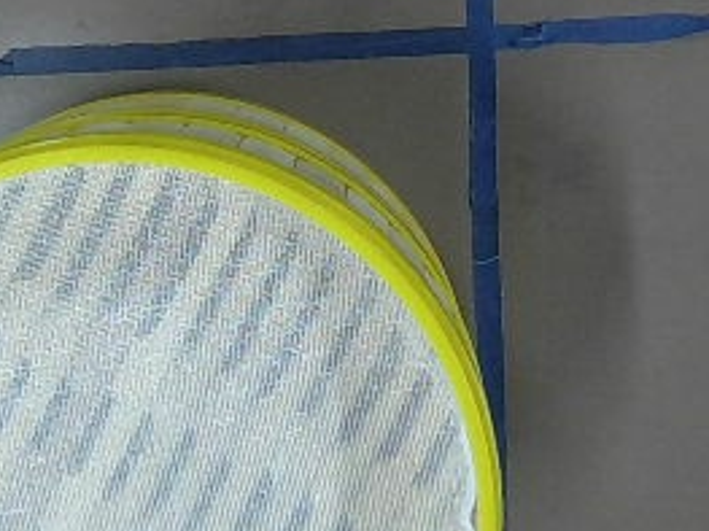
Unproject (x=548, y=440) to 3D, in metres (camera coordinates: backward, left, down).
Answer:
(-0.492, -0.074, 0.066)

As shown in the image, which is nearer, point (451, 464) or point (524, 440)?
point (451, 464)

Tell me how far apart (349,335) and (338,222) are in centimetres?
5.4

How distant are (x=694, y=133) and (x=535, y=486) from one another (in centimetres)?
14.8

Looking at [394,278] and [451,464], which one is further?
[451,464]

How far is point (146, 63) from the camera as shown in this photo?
45.7 cm

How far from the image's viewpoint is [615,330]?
48.1cm

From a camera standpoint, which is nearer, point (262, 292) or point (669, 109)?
point (262, 292)

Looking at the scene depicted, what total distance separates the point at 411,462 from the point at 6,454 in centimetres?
12.6

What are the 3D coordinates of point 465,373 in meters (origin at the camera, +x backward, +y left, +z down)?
(-0.357, -0.031, 0.030)

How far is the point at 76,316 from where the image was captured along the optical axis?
0.390 metres

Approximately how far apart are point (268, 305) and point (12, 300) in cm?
7.9

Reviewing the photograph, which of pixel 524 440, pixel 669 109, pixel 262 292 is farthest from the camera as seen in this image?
pixel 524 440

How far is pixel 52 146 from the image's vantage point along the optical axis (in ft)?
1.128

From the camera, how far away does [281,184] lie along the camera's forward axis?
0.345 m

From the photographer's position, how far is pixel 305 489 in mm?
403

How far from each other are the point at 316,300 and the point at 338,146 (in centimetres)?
8.0

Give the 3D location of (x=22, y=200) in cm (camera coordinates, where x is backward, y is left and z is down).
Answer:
(-38.0, 10.1, -2.0)

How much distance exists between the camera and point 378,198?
0.417m

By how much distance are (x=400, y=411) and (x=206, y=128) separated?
10.5cm

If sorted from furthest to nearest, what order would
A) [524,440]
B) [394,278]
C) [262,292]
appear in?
[524,440] → [262,292] → [394,278]

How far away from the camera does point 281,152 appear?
381mm

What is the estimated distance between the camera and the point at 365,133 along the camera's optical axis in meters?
0.464
